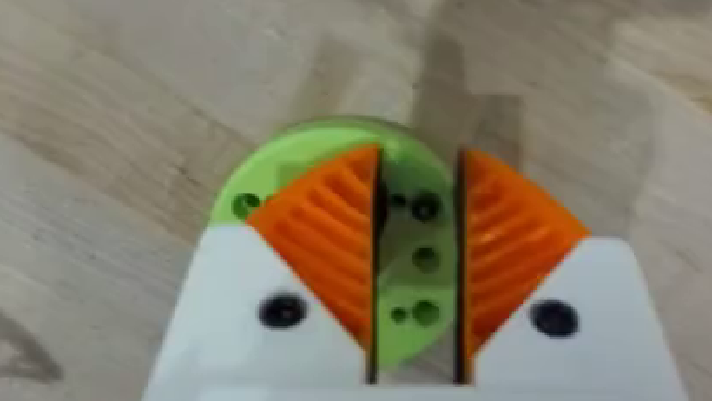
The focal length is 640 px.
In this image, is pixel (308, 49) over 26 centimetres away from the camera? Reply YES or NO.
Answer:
NO.
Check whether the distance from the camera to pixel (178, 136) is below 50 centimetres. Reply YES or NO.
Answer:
YES.
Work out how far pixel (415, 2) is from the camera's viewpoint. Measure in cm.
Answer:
20.0 centimetres.
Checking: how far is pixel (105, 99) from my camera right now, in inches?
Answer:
8.8 inches.
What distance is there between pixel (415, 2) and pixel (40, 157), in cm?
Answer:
14.2 centimetres.
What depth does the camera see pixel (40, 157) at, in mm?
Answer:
232 millimetres.
